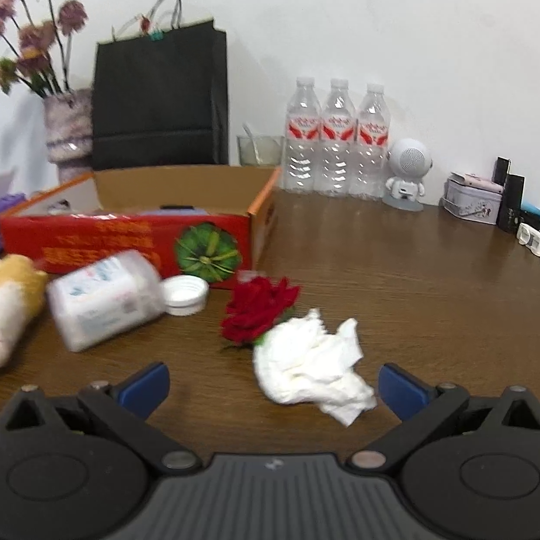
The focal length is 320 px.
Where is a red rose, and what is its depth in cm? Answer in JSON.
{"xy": [255, 305], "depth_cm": 21.3}
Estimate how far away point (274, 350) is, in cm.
18.7
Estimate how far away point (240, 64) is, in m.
0.51
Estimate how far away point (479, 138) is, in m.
0.52
